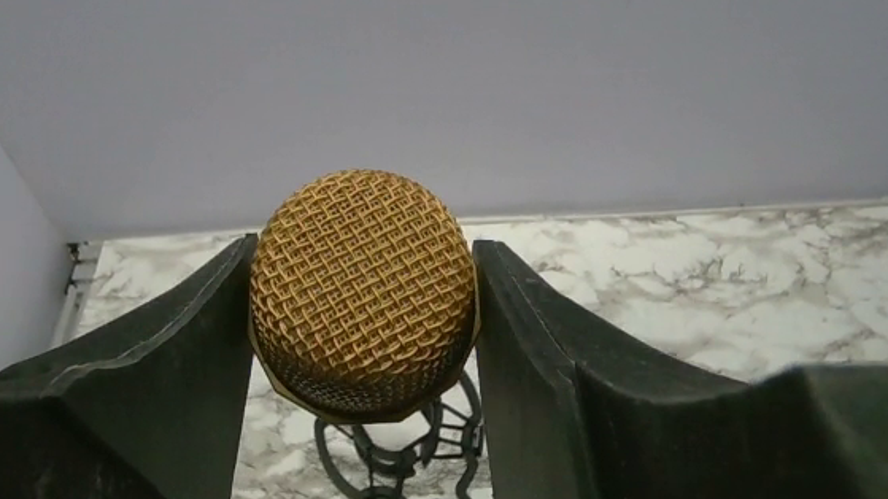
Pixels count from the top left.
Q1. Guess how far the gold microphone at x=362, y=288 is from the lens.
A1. 4.7 inches

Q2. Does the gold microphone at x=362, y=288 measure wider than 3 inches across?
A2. No

